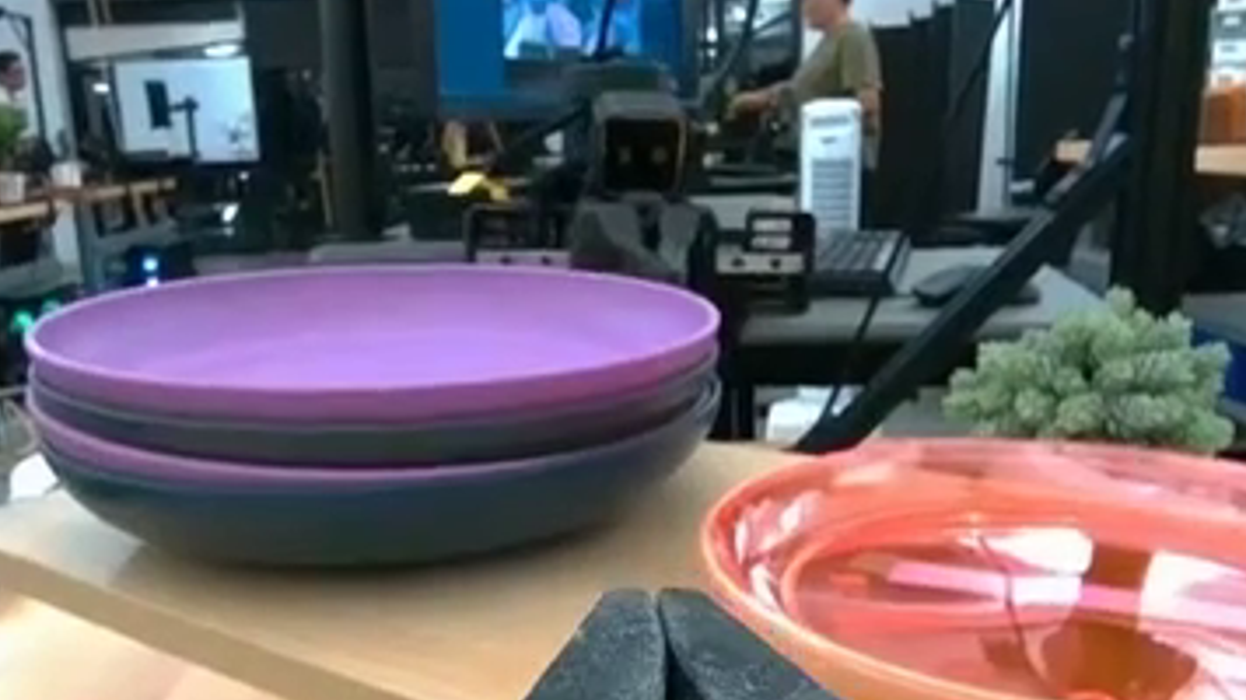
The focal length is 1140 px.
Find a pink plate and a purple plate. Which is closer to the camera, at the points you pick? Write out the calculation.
Pink plate: at (1086, 607), depth ~ 24.8 cm
Purple plate: at (449, 341), depth ~ 40.4 cm
Depths: 24.8 < 40.4
Closer to the camera: pink plate
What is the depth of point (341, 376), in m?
0.371
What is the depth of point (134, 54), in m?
5.056
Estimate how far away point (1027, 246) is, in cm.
74.7
